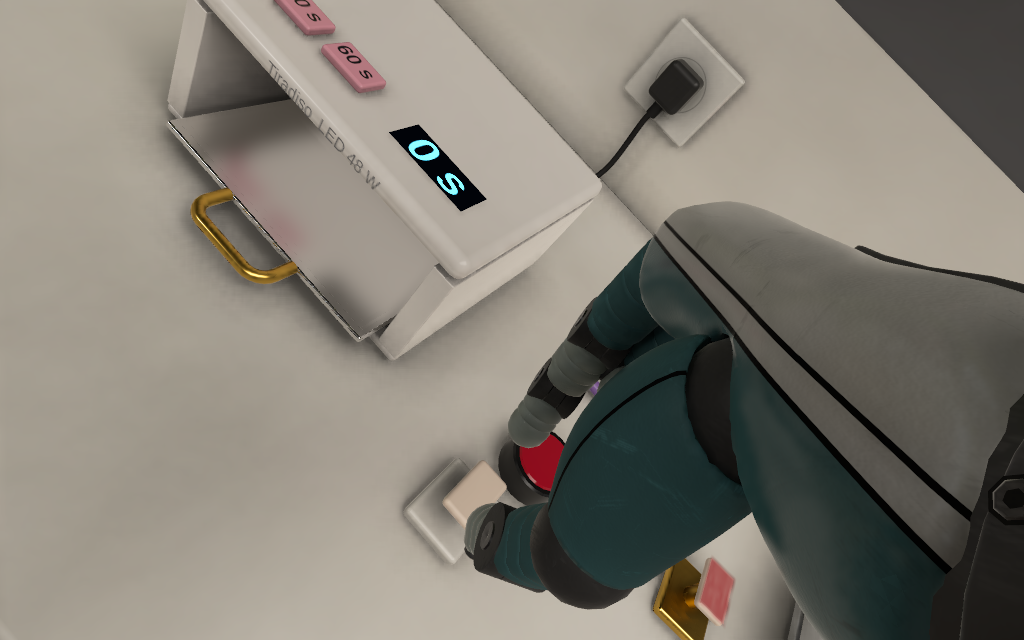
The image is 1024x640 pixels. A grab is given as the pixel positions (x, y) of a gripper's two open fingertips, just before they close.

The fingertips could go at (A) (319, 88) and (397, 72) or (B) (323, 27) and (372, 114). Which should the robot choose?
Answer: A

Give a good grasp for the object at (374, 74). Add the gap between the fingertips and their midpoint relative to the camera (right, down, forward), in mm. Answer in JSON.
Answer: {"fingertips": [[323, 74], [378, 66]], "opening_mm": 43, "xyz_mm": [-91, -142, 341]}

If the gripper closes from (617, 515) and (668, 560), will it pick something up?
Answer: No

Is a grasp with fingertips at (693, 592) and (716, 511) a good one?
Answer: No

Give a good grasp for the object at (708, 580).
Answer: [[662, 574], [717, 628]]

